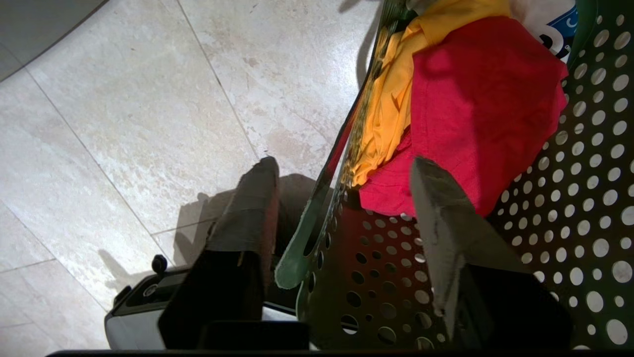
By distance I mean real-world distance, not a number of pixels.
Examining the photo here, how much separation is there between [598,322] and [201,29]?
1.974 feet

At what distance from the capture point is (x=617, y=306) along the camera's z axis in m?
0.270

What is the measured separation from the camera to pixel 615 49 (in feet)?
1.017

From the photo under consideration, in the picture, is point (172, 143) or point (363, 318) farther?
point (172, 143)

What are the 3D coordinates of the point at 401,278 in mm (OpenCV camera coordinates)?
(103, 122, 390)

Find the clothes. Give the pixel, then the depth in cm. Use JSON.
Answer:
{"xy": [475, 99], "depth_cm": 34.3}

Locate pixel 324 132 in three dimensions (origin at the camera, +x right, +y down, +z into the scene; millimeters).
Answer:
(11, -79, 538)

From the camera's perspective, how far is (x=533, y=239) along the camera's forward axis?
1.245 ft

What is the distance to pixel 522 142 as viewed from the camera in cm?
35.8

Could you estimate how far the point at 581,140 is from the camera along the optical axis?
337 mm

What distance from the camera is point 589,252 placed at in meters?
0.304

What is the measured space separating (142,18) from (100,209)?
458mm

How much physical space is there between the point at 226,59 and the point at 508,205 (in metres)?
0.475

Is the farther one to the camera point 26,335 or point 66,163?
point 26,335

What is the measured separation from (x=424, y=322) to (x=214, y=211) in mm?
471

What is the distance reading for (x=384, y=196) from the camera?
425 millimetres

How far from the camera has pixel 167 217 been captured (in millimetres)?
700
